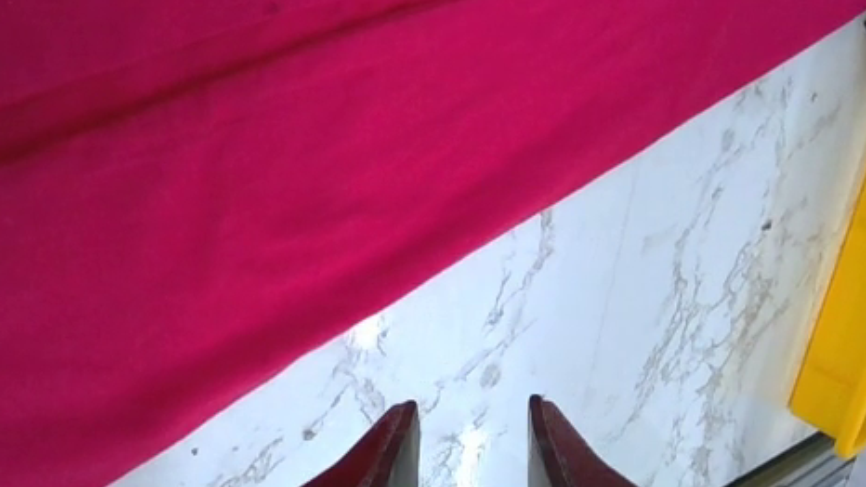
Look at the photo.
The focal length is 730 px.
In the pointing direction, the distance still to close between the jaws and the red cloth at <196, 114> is 9 centimeters.
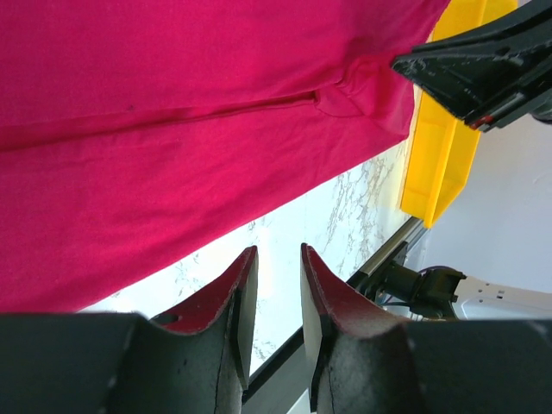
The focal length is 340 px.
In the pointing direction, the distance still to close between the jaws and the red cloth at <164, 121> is 9 centimeters.
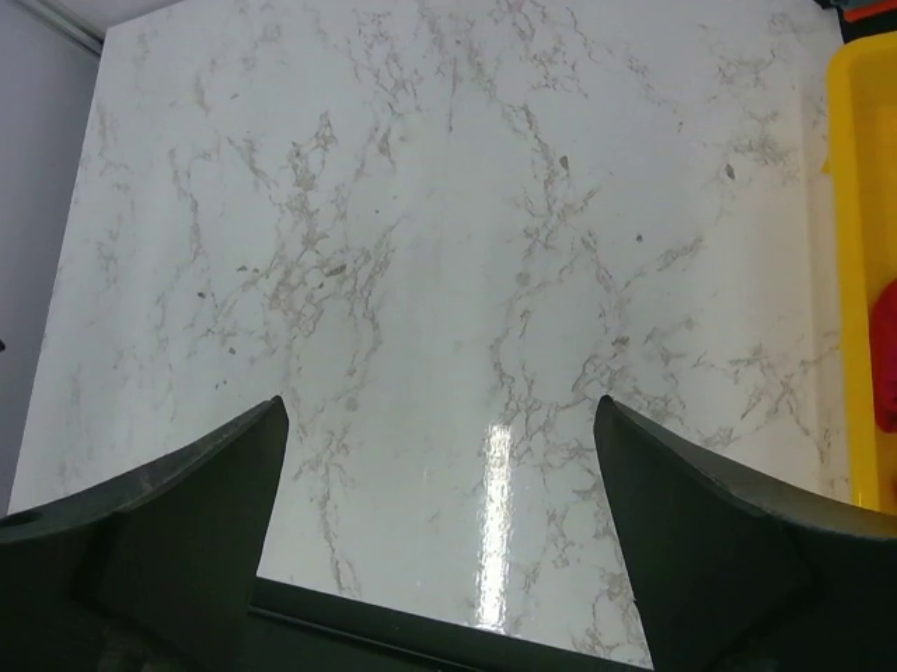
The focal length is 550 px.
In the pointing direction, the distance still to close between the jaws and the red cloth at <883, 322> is 14 centimeters.
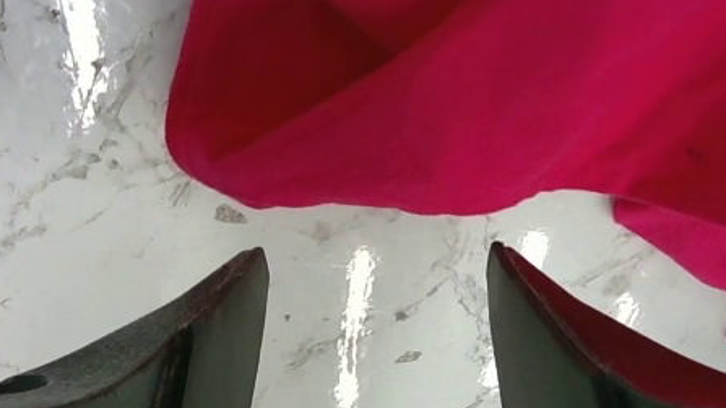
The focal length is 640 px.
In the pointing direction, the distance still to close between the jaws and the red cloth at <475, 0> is 5 centimeters.
